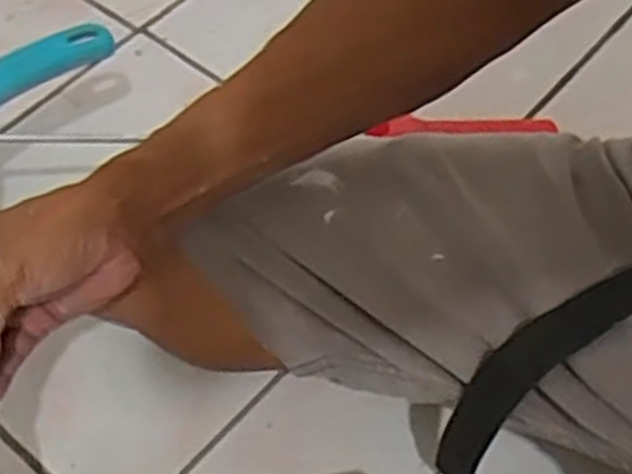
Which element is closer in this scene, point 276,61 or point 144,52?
point 276,61

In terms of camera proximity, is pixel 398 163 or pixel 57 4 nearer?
pixel 398 163

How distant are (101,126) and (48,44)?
14.4cm

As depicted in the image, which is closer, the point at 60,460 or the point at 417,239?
the point at 417,239

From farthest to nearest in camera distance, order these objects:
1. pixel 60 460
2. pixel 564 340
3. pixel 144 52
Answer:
pixel 144 52 > pixel 60 460 > pixel 564 340

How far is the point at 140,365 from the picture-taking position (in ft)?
1.940

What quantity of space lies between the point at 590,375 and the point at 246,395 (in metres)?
0.258

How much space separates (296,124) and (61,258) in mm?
128

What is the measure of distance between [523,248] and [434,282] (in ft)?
0.143

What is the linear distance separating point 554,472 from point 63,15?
0.558m

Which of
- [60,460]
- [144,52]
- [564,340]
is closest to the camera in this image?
[564,340]

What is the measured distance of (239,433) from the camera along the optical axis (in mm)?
560

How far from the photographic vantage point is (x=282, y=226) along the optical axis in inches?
18.55

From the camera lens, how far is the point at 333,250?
455 mm

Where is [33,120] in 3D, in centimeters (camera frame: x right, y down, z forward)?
(-22.4, -9.3, 71.3)

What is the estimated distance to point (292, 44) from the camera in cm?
43.1

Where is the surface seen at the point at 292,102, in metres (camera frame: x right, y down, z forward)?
(-0.011, -0.064, 0.427)

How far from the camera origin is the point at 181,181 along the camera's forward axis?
0.433m

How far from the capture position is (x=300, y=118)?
432mm

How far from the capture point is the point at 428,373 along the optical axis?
17.55 inches

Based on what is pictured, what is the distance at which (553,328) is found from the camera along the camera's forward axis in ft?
1.254

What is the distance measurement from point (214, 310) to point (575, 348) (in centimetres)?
21.9

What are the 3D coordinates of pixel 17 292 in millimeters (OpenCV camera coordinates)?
(-138, 26, 413)
